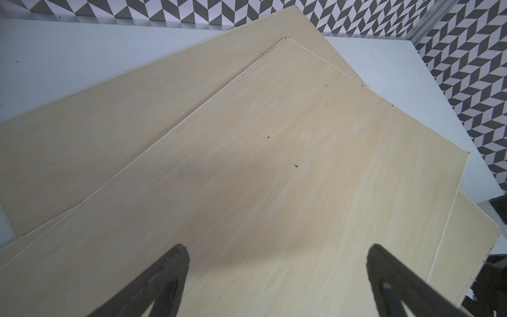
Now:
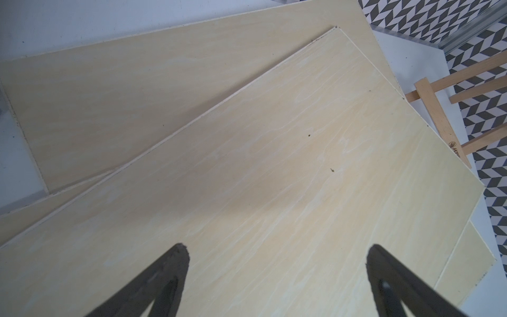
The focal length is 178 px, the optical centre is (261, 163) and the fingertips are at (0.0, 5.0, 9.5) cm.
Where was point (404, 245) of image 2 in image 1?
[386, 230]
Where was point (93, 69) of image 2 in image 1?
[59, 119]
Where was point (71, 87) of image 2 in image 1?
[39, 138]
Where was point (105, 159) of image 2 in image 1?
[69, 195]
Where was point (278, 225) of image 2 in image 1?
[243, 230]
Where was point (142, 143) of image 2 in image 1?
[105, 174]
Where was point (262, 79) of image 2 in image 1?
[217, 96]
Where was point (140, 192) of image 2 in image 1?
[102, 220]
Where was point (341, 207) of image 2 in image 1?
[310, 202]
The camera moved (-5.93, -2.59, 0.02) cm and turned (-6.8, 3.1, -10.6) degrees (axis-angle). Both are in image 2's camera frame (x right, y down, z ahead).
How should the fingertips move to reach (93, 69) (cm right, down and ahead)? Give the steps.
Same point in image 1: (59, 119)
Lens distortion: small
With the camera's turn undone = (59, 119) rotated by (6.8, -3.1, 10.6) degrees = (39, 49)
Disparity in x = 39 − 93 = -54 px
Pixels from centre = 39 − 261 = -222 px
Depth = (focal length × move right − pixels from centre × move ahead) ÷ disparity = (178 × (-5.93) − (-222) × 0.02) ÷ (-54) = (-1055.54 − (-4.44)) ÷ (-54) = -1051.1 ÷ (-54) = 19.5 cm
Right of the camera ≈ -18.5 cm
Down from the camera ≈ -9.8 cm
From the fingertips = (right, down, depth) − fingertips = (-18.5, -9.8, 19.5) − (0.0, 5.0, 9.5) = (-18.5, -14.8, 10.0) cm
Would the fingertips close on that exact spot? no
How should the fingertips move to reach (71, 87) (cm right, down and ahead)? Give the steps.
Same point in image 1: (39, 138)
Lens distortion: small
With the camera's turn undone = (39, 138) rotated by (6.8, -3.1, 10.6) degrees = (14, 67)
Disparity in x = 14 − 71 = -57 px
Pixels from centre = 14 − 261 = -247 px
Depth = (focal length × move right − pixels from centre × move ahead) ÷ disparity = (178 × (-5.93) − (-247) × 0.02) ÷ (-57) = (-1055.54 − (-4.94)) ÷ (-57) = -1050.6 ÷ (-57) = 18.4 cm
Right of the camera ≈ -19.8 cm
Down from the camera ≈ -7.4 cm
From the fingertips = (right, down, depth) − fingertips = (-19.8, -7.4, 18.4) − (0.0, 5.0, 9.5) = (-19.8, -12.4, 8.9) cm
Would the fingertips close on that exact spot? no
